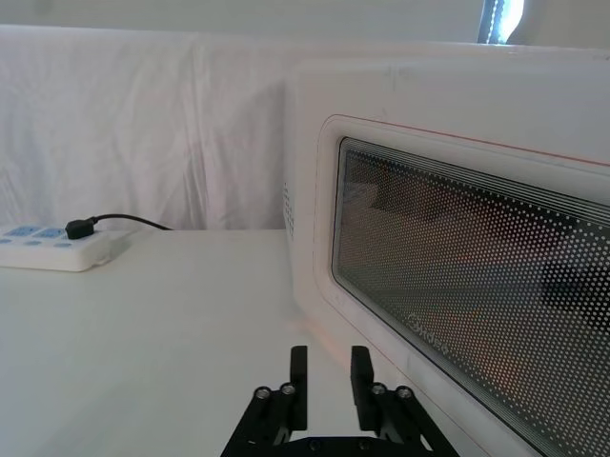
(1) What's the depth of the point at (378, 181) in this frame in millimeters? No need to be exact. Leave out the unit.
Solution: 249
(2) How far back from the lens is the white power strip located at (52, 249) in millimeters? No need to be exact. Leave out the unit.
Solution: 475
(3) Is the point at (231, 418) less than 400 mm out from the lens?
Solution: yes
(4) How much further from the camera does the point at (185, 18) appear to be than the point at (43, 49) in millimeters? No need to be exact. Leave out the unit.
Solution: 204
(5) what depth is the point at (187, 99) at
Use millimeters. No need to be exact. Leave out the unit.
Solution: 619
